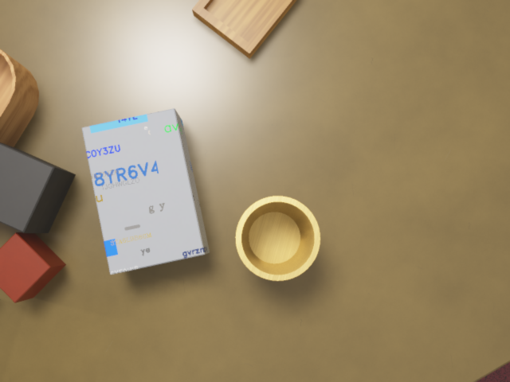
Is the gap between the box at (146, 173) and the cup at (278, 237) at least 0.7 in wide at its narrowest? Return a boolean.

true

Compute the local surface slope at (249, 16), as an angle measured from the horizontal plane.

0°

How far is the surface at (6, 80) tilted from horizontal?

0°

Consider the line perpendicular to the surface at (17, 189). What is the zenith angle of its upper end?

0°

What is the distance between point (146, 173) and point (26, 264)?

4.7 in

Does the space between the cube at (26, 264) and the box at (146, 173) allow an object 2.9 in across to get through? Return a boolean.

false

